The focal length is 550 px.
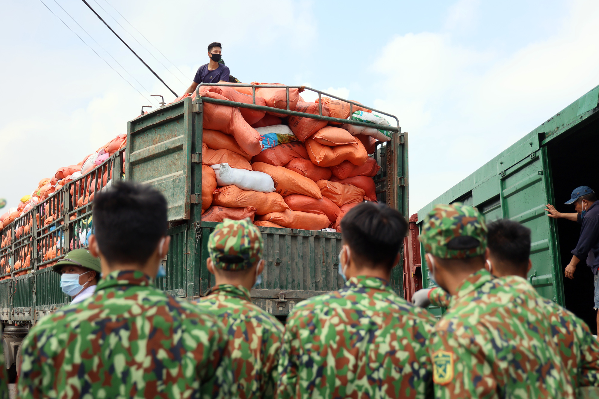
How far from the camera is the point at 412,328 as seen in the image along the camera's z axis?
1624mm

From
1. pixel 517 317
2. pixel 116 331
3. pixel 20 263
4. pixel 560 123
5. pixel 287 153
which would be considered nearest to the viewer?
pixel 116 331

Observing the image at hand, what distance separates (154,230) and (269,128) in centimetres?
356

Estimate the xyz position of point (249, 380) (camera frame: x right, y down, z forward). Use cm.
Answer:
(-16, 58, 179)

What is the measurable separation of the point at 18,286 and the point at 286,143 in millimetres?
6007

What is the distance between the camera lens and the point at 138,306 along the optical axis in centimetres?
133

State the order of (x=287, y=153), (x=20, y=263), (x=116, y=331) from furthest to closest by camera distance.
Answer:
(x=20, y=263) > (x=287, y=153) > (x=116, y=331)

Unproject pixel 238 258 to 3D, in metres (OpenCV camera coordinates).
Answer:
(-0.21, 0.20, 1.88)

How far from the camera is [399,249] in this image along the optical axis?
1.76 meters

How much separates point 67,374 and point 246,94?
3.83 meters

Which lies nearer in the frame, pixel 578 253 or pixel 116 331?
pixel 116 331

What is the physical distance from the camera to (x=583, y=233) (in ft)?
14.5

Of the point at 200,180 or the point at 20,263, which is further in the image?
the point at 20,263

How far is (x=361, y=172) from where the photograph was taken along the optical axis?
5340 mm

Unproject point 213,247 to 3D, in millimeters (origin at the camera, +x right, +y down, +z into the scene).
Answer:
(-293, 163, 1892)

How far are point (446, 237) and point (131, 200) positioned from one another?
35.3 inches

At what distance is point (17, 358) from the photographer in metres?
7.34

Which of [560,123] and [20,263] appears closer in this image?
[560,123]

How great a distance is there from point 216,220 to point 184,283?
55 centimetres

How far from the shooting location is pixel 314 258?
4793mm

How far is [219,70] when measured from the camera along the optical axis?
560 centimetres

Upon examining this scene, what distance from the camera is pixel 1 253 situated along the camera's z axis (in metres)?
10.5

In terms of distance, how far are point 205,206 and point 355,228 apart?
9.44 ft
